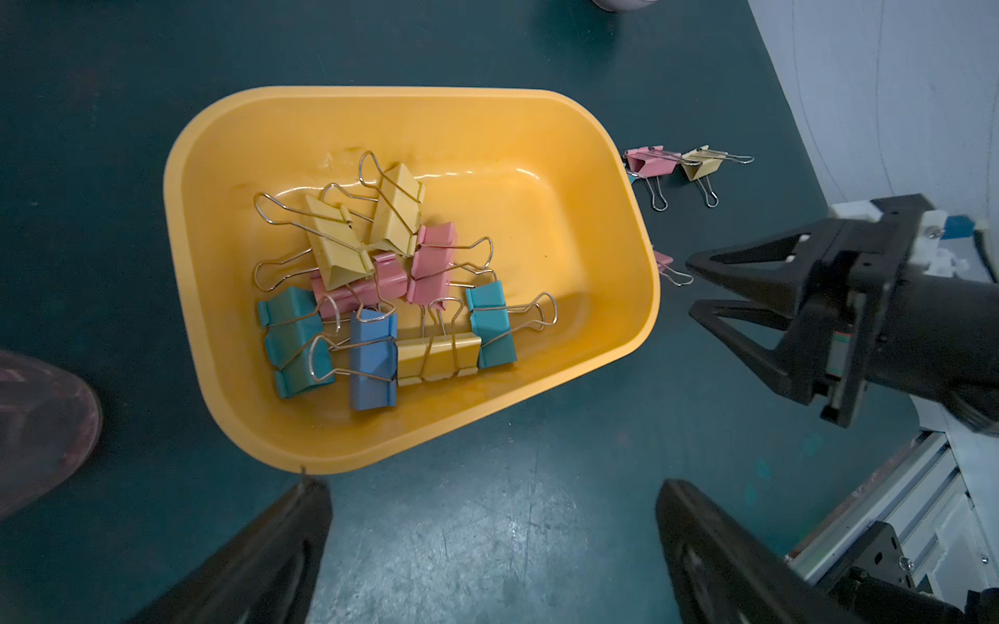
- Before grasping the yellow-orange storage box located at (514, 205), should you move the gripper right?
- Yes.
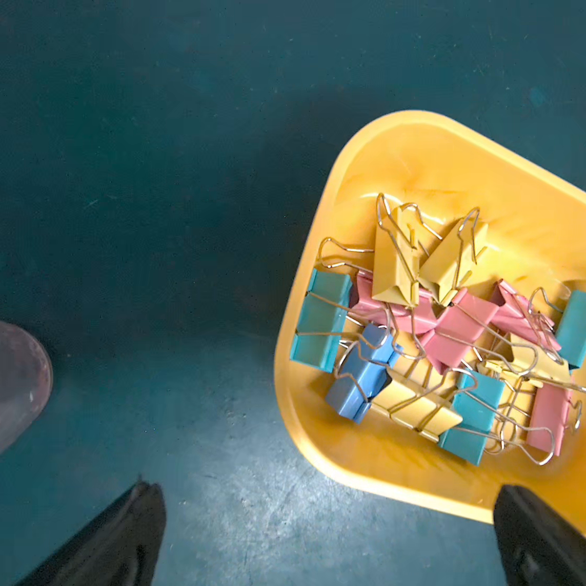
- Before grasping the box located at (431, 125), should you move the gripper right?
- Yes.
